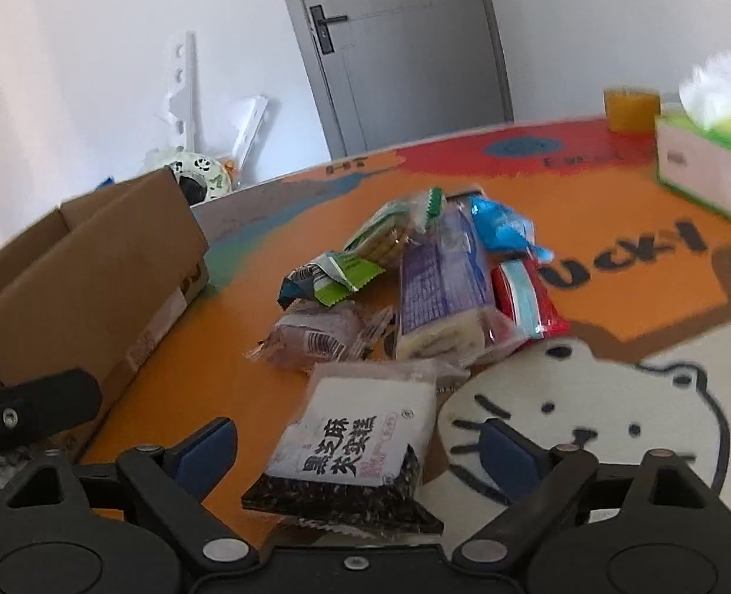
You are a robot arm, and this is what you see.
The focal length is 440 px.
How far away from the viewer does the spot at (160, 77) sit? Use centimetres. It's roughly 161 centimetres from the lens.
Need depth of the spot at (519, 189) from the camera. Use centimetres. 36 centimetres or so.
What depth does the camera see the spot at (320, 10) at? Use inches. It's roughly 61 inches from the lens.
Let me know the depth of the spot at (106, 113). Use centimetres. Around 165 centimetres.
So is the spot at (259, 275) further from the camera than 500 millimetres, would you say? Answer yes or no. No
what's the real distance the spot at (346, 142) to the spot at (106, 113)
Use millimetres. They're about 1139 millimetres apart.
